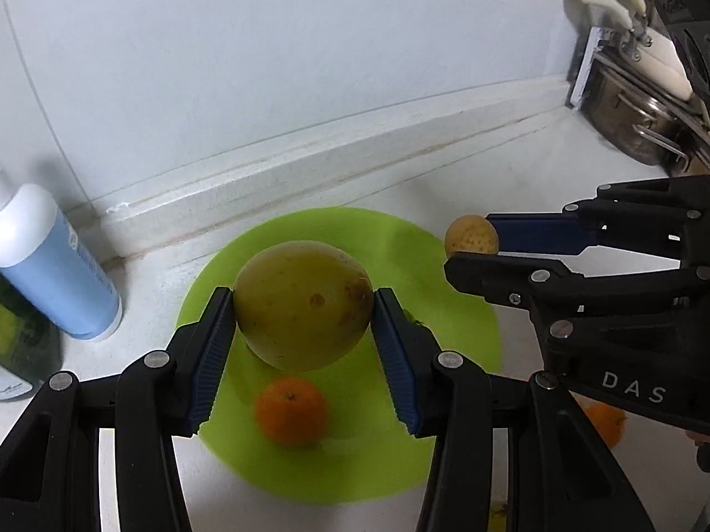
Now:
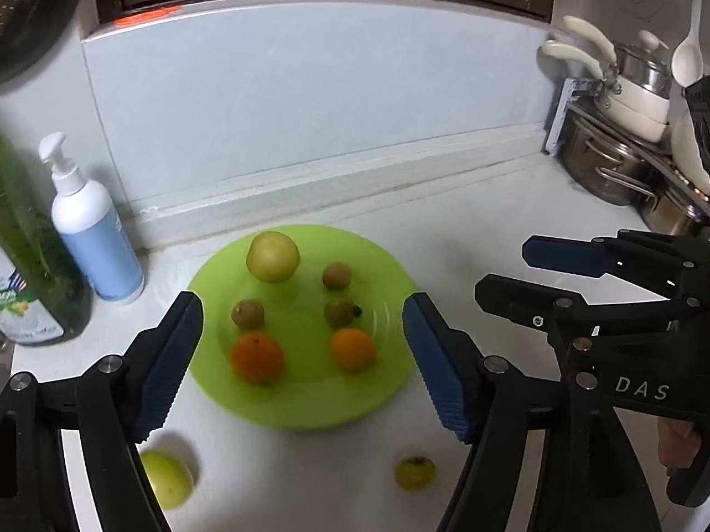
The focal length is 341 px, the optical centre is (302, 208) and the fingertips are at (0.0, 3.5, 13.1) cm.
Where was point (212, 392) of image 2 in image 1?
[226, 458]
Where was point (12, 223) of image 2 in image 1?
out of view
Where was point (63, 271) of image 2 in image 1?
[13, 308]
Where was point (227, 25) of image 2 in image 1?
out of view
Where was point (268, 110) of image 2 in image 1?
[266, 58]
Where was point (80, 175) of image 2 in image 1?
[8, 179]
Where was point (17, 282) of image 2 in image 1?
out of view
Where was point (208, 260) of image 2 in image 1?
[209, 262]
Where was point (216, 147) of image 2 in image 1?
[198, 114]
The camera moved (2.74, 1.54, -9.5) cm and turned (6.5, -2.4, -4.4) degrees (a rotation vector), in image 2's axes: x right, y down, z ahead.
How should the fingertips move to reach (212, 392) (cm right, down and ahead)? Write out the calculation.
Same point in image 1: (226, 458)
Lens distortion: too large to triangulate
Depth ≈ 22.9 cm
Right of the camera ≈ -7.0 cm
Down from the camera ≈ 14.3 cm
Offset = (right, down, depth) - fingertips = (-7.0, 14.3, 22.9) - (0.0, 3.5, 13.1) = (-7.0, 10.8, 9.8) cm
Would the fingertips close on that exact spot? no
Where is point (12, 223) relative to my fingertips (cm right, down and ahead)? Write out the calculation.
Same point in image 1: out of view, so can't triangulate
Depth ≈ 19.6 cm
Right of the camera ≈ -22.9 cm
Down from the camera ≈ 1.1 cm
Offset = (right, down, depth) - fingertips = (-22.9, 1.1, 19.6) - (0.0, 3.5, 13.1) = (-22.9, -2.4, 6.5) cm
Would the fingertips close on that exact spot? no
